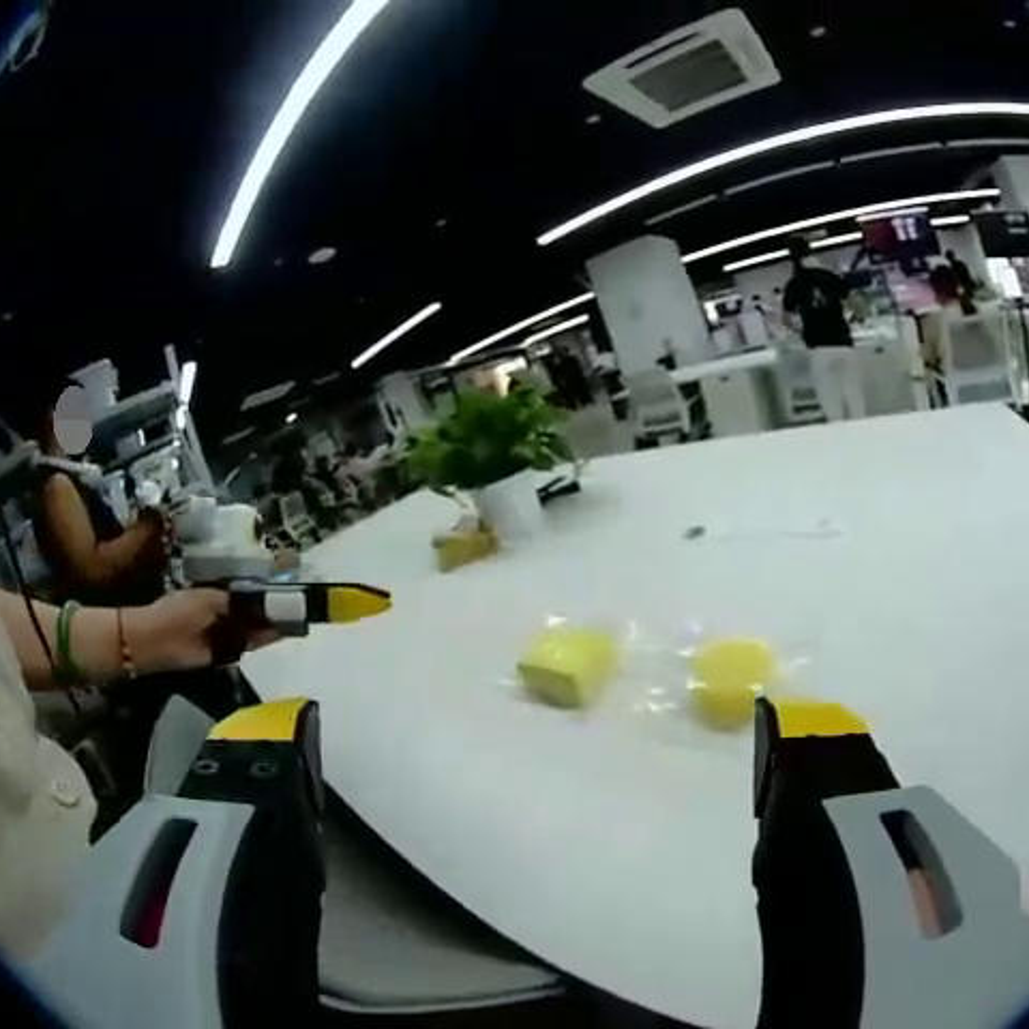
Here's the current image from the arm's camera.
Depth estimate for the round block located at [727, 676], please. about 12.7 inches
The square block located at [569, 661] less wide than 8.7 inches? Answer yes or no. yes
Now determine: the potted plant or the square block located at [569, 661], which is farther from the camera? the potted plant
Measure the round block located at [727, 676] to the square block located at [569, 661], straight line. about 6.2 inches
